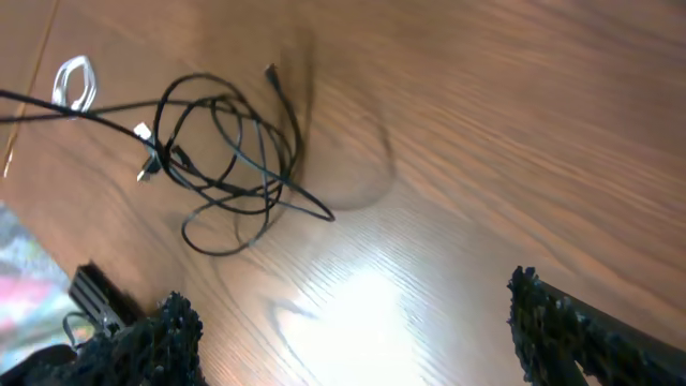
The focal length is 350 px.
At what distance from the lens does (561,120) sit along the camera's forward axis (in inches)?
12.48

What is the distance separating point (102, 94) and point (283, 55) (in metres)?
0.382

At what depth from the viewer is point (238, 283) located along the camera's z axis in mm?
470

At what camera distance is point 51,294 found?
3.243 ft

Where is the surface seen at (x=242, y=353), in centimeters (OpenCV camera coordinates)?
(-13.0, 21.7, 46.5)

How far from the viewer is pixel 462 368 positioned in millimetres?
347

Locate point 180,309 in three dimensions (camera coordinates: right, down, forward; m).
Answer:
(-0.042, 0.031, 0.091)

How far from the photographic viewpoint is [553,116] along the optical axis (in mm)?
320

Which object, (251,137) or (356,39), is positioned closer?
(356,39)

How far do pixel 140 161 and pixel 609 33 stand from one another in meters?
0.622

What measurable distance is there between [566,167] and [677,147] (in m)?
0.079

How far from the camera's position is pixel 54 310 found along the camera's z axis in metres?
1.020

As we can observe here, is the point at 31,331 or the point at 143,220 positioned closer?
the point at 143,220

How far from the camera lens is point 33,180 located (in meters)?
0.698

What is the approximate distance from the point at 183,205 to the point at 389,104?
33.7 cm

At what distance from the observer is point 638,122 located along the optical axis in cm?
29.3

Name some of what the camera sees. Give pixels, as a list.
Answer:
- tangled cables [220,150]

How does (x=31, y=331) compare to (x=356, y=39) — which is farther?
(x=31, y=331)
